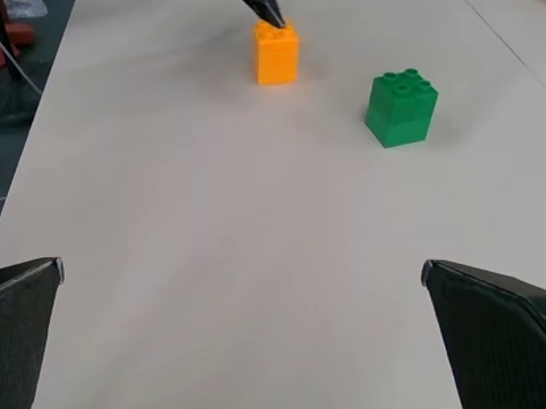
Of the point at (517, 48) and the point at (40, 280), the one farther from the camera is the point at (517, 48).
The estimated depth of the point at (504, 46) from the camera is 18.6 in.
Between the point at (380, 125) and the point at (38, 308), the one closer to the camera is the point at (38, 308).
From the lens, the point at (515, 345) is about 3.0 in away.
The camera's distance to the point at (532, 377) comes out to 2.8 in.
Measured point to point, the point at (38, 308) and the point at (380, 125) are 12.0 in apart.
